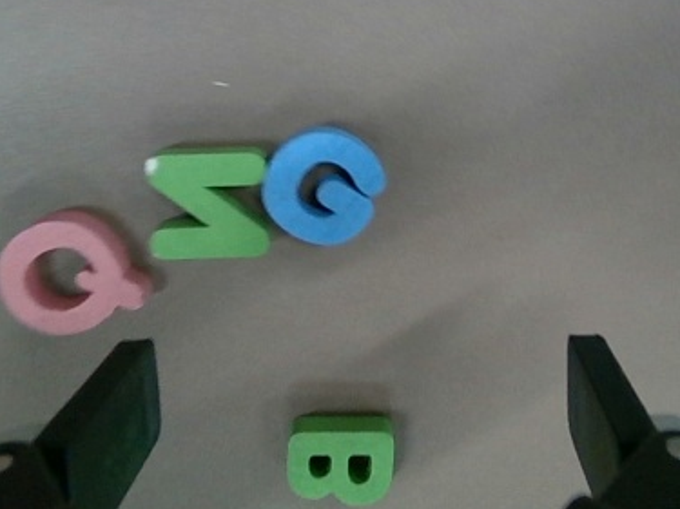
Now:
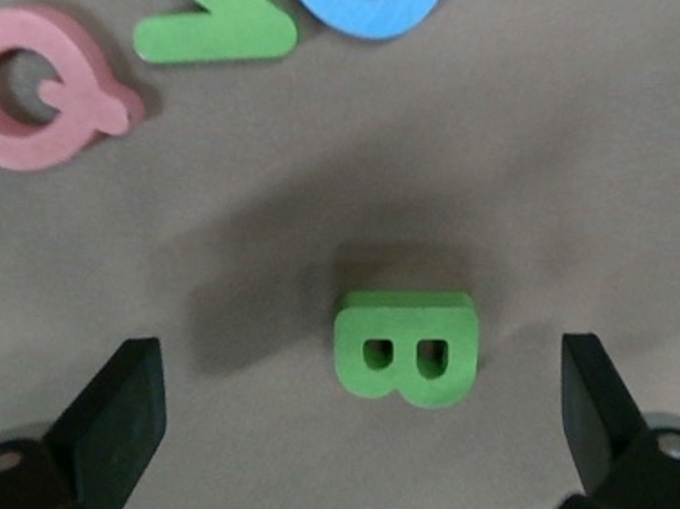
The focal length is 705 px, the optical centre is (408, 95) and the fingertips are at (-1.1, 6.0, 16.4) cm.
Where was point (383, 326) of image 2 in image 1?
[324, 446]
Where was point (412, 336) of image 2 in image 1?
[345, 452]
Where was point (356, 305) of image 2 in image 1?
[304, 430]
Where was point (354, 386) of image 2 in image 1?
[301, 490]
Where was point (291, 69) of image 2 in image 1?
[263, 261]
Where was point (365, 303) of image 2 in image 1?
[311, 428]
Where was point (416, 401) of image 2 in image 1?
[347, 500]
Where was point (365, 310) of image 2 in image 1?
[311, 434]
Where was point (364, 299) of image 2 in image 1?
[310, 425]
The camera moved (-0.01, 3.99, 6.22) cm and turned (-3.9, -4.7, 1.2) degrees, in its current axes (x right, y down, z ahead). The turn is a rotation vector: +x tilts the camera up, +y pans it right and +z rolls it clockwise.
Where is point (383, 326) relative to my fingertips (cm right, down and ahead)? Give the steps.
Match in image 1: (324, 446)
Lens distortion: too large to triangulate
Estimated depth ≈ 14.8 cm
Right of the camera = (x - centre x) * depth / focal length = (383 - 408) * 14.8 / 705 = -0.5 cm
Down from the camera = (y - centre y) * depth / focal length = (326 - 95) * 14.8 / 705 = 4.8 cm
Offset = (right, down, depth) - fingertips = (-0.5, 4.8, 14.8) - (-1.1, 6.0, 16.4) = (0.6, -1.2, -1.6) cm
Would the fingertips close on that exact spot? maybe
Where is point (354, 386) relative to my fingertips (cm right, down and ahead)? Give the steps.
Match in image 1: (301, 490)
Lens distortion: too large to triangulate
Estimated depth ≈ 15.0 cm
Right of the camera = (x - centre x) * depth / focal length = (354 - 408) * 15.0 / 705 = -1.1 cm
Down from the camera = (y - centre y) * depth / focal length = (386 - 95) * 15.0 / 705 = 6.2 cm
Offset = (right, down, depth) - fingertips = (-1.1, 6.2, 15.0) - (-1.1, 6.0, 16.4) = (0.0, 0.2, -1.4) cm
Would the fingertips close on that exact spot? yes
